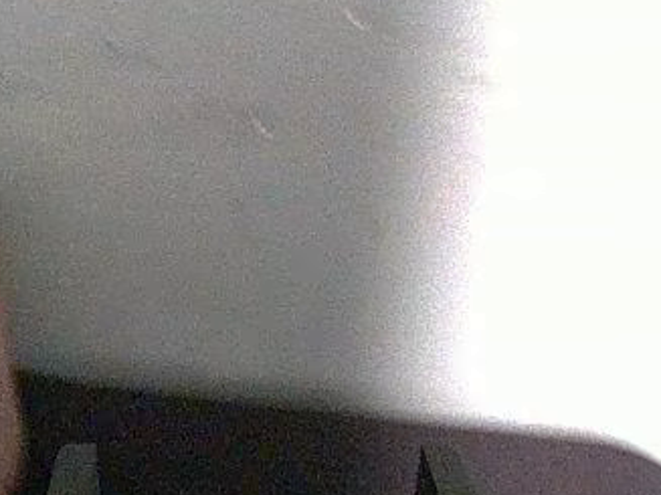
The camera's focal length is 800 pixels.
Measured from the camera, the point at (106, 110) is 34.8 centimeters away.
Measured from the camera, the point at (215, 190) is 37.3 centimeters away.
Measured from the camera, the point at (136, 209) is 37.8 centimeters away.
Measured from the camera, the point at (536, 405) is 45.1 centimeters away.
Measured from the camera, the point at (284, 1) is 32.0 centimeters away.
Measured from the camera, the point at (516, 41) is 33.2 centimeters away.
